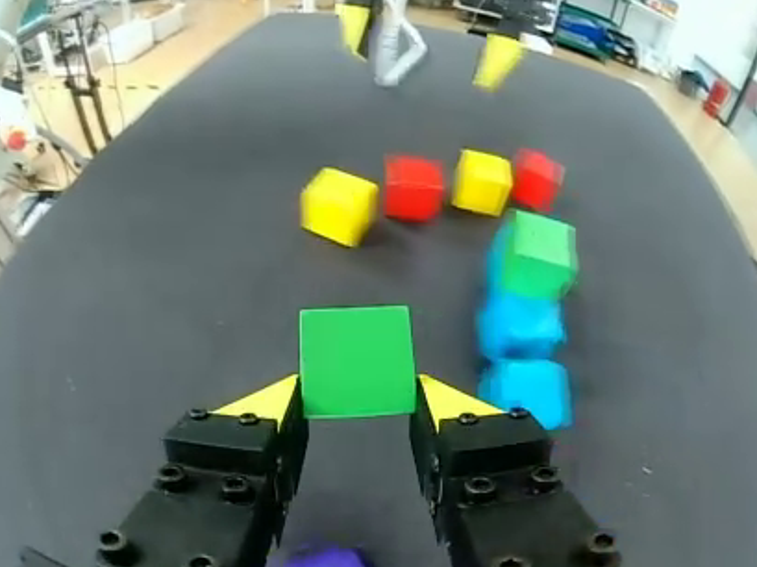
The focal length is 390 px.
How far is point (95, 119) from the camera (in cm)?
159.8
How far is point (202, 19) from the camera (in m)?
2.74
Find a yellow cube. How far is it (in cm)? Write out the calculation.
Position in the image: (337, 204)
Opposite edges: (326, 235), (350, 175)
Size in pixels = √((350 − 326)² + (235 − 175)²) = 65 px
Physical size ≈ 3.9 cm
Distance from the camera = focal length × physical size / size in pixels = 390 × 3.9 / 65 = 23.4 cm
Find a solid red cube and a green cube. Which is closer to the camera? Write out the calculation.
Solid red cube: at (411, 178), depth ≈ 24.2 cm
Green cube: at (354, 349), depth ≈ 9.8 cm
Compare the depths: 9.8 < 24.2
Closer: green cube
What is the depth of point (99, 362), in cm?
16.4
